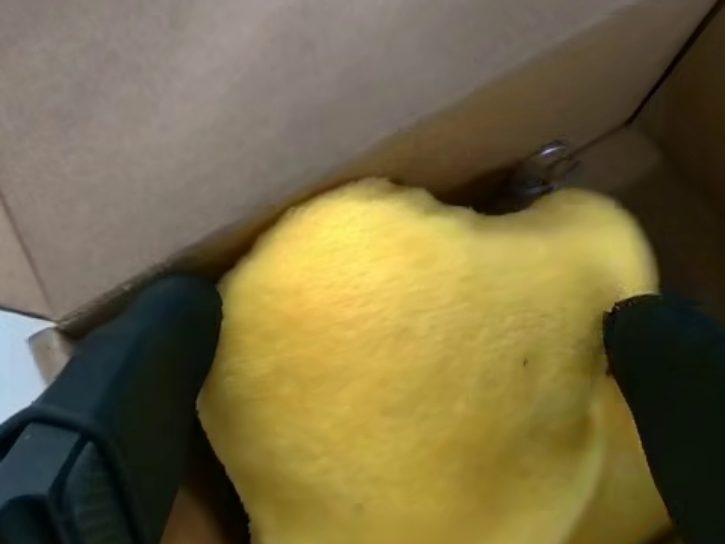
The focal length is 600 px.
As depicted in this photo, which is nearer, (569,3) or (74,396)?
(74,396)

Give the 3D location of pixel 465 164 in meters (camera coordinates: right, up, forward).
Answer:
(0.022, 0.023, 0.129)

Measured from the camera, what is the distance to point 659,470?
0.08 m

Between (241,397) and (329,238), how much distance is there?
29 millimetres

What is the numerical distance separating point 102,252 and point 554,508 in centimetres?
8.5

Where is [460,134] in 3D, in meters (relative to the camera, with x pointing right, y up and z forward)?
(0.019, 0.026, 0.115)

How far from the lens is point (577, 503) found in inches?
3.75

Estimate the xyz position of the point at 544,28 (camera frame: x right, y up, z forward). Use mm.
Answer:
(32, 43, 105)

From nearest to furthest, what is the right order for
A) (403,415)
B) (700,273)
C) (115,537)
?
(115,537), (403,415), (700,273)

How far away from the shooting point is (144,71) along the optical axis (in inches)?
4.36

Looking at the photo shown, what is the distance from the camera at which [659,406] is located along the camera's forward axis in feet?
0.27

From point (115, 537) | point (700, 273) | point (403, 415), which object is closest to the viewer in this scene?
point (115, 537)

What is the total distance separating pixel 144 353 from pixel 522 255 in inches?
2.40

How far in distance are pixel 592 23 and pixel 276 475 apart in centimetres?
9.4

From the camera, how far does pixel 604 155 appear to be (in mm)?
163

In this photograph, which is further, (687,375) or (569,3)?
(569,3)

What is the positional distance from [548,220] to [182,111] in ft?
0.23

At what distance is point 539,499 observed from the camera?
0.10m

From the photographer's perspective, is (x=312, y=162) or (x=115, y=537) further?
(x=312, y=162)

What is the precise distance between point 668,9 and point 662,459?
0.08 metres

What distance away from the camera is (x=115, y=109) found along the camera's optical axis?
0.11 metres

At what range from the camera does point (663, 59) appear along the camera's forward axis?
13.4cm

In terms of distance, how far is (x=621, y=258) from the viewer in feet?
0.35
